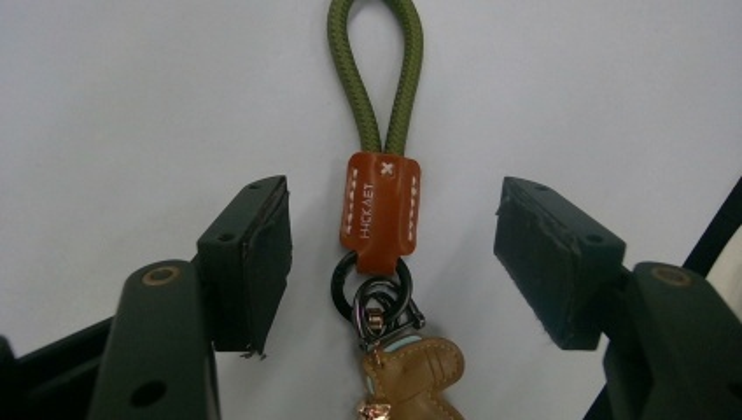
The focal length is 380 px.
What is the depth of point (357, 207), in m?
0.124
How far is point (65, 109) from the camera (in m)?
0.122
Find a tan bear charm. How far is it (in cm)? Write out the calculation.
Pixel: (413, 368)
Endpoints: (368, 378), (459, 378)
Apparent span = 459 - 368 = 91 px
Real span ≈ 3.1 cm
Depth = focal length * real span / apparent span = 380 * 3.1 / 91 = 12.9 cm
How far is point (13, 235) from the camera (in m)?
0.119
